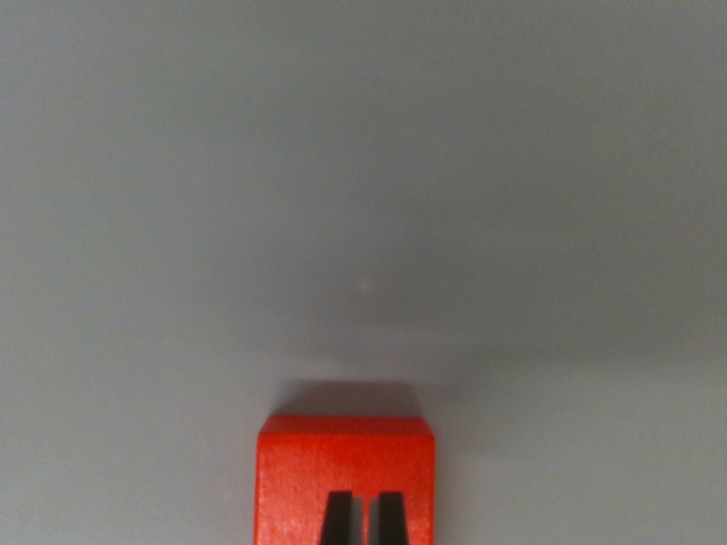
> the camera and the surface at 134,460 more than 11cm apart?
Yes
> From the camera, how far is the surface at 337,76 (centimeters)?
18.8cm
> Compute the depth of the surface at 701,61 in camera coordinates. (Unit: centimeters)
19.1cm
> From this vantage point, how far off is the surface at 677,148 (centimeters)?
19.2cm
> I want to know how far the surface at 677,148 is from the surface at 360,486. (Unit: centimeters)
12.5cm
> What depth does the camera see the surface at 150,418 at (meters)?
0.189m
